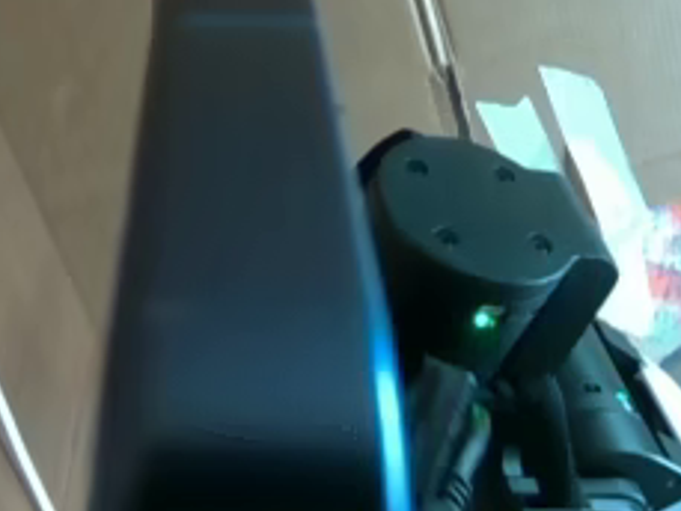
the spot at pixel (399,108)-the spot at pixel (542,227) closer to camera: The spot at pixel (542,227)
range to the spot at pixel (87,325): 1000 millimetres
camera range to the spot at pixel (530,450): 319 millimetres
depth to the spot at pixel (34,497): 697 millimetres
Euclidean distance the spot at pixel (87,325) to the spot at pixel (542,227): 803 millimetres
sensor-to-spot at pixel (420,349) distance: 263 millimetres
the spot at pixel (25,182) camera range: 947 millimetres
the spot at pixel (530,450) distance from the spot at pixel (399,108): 705 millimetres
